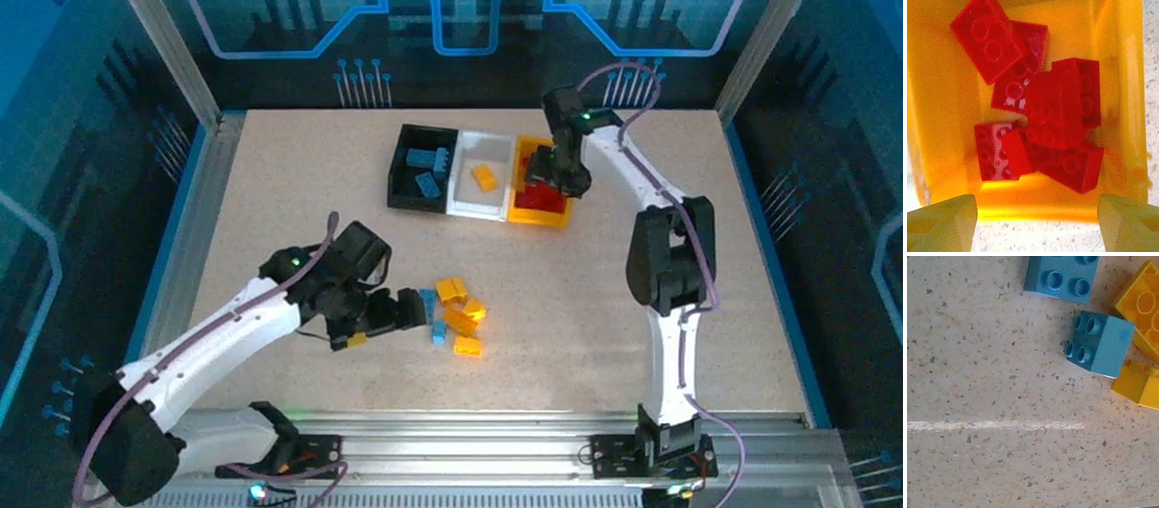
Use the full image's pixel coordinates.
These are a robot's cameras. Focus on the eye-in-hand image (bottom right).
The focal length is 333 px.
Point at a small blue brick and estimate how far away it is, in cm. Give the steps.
Position in the image: (1100, 346)
Edge pixels: (1089, 371), (1108, 314)
Apparent span = √((1108 − 1089)² + (371 − 314)²) = 60 px
True span ≈ 3.1 cm
Depth = focal length × true span ÷ apparent span = 333 × 3.1 ÷ 60 = 17.2 cm
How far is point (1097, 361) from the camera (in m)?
0.18
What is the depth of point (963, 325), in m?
0.18
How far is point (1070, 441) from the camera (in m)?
0.23
